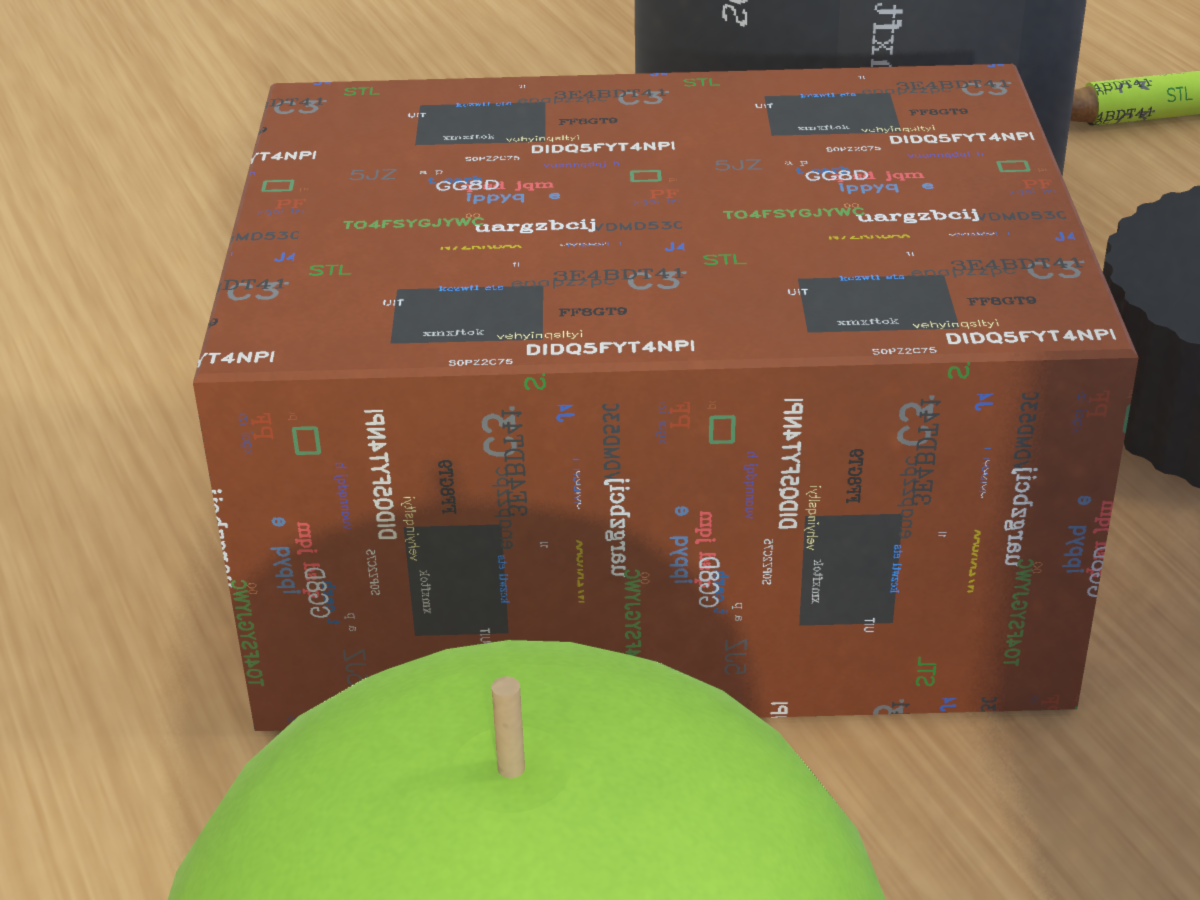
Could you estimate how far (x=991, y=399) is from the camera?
0.246m

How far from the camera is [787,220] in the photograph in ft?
0.884

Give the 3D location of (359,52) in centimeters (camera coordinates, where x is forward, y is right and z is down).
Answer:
(45.8, -5.6, -9.3)

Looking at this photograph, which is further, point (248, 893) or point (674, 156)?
point (674, 156)

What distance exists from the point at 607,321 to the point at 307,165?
6.1 centimetres

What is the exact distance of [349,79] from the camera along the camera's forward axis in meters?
0.446

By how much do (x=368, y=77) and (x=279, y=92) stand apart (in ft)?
0.479

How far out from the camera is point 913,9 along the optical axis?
0.326 metres

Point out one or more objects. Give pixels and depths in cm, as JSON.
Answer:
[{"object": "box", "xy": [667, 386], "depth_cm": 24.4}]

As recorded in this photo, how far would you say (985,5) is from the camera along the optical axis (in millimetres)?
329

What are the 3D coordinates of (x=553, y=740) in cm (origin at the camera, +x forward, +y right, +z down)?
(18.0, -0.4, 2.7)

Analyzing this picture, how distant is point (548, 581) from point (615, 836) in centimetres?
9.2

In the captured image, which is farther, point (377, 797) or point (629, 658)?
point (629, 658)

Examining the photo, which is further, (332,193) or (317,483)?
(332,193)

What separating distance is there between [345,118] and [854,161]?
3.03 inches

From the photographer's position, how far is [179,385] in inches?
13.77

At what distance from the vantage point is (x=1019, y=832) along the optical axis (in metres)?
0.262

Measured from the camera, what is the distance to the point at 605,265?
10.28 inches
